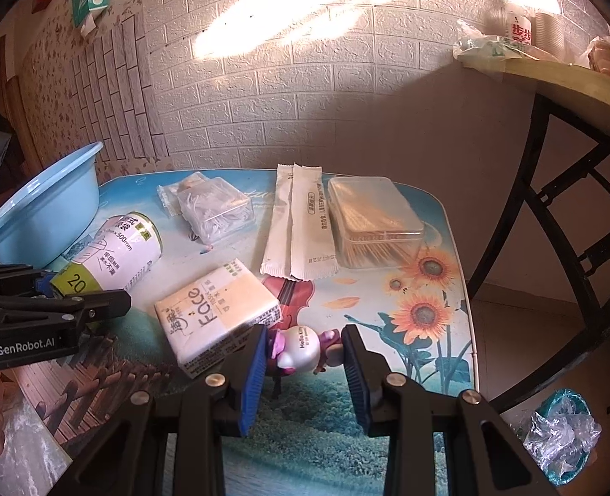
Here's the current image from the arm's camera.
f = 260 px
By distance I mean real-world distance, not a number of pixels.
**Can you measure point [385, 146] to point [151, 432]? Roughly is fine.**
Going straight from point [385, 146] to point [151, 432] covers 67 cm.

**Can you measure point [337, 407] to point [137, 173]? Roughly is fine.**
Going straight from point [337, 407] to point [137, 173] covers 117 cm.

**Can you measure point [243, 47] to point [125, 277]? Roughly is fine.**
Going straight from point [243, 47] to point [125, 277] covers 65 cm.

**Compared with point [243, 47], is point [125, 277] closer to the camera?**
Yes.

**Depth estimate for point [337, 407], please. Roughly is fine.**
The range from the camera to point [337, 407] is 11 cm.

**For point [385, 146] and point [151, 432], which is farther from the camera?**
Depth comparison of point [385, 146] and point [151, 432]: the farther is point [385, 146].

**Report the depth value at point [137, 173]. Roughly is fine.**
From where the picture was taken, point [137, 173] is about 92 cm away.

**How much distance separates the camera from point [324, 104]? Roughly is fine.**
Looking through the camera, point [324, 104] is about 57 cm away.

